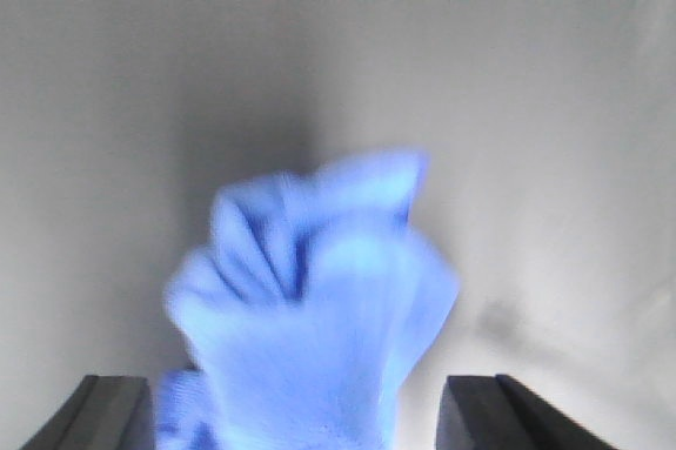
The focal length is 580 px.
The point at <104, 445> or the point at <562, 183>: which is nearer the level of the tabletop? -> point at <562, 183>
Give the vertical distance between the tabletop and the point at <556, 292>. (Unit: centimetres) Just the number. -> 0.0
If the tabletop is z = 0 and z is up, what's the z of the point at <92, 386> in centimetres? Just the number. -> 9.6
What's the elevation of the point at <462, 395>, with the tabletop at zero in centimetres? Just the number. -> 9.1
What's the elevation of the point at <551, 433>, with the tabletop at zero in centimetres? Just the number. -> 10.5
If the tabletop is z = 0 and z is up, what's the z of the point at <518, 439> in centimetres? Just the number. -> 10.3
